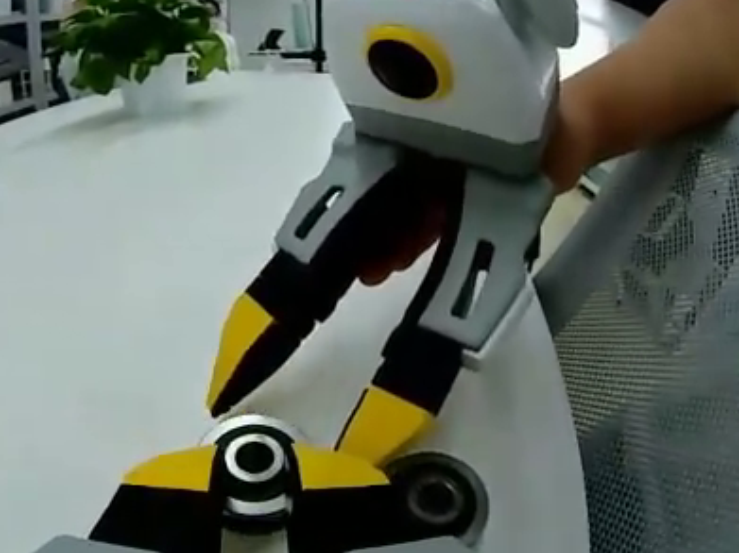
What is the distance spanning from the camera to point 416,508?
0.367 feet

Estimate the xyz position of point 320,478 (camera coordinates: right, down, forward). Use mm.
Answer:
(-9, 48, 86)

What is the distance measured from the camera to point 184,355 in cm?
17.5

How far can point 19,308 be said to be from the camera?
171 mm

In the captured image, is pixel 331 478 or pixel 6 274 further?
pixel 6 274

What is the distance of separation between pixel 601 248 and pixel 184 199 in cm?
34.6

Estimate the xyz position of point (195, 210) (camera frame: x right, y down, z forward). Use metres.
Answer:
(-0.145, -0.057, 0.311)

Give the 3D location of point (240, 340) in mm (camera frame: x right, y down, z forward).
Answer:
(-47, 24, 141)

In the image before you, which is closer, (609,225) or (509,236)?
(509,236)

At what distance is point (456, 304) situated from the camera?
0.415 feet

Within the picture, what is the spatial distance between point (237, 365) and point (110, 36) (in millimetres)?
726

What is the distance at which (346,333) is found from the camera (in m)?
0.21

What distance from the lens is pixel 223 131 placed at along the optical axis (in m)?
0.56

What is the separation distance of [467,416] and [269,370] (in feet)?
0.30

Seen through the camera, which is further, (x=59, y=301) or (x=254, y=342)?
(x=59, y=301)

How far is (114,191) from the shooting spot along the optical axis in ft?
1.08

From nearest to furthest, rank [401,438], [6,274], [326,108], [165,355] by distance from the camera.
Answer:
[401,438] → [165,355] → [6,274] → [326,108]

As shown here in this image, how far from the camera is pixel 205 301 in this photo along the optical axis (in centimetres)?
21.3

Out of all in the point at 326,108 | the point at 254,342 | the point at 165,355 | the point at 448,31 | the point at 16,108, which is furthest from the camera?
the point at 16,108

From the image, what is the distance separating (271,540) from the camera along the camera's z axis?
11.1 centimetres

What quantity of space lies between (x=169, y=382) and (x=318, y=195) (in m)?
0.11

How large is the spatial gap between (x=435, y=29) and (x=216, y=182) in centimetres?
33.5

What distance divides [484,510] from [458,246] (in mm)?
89
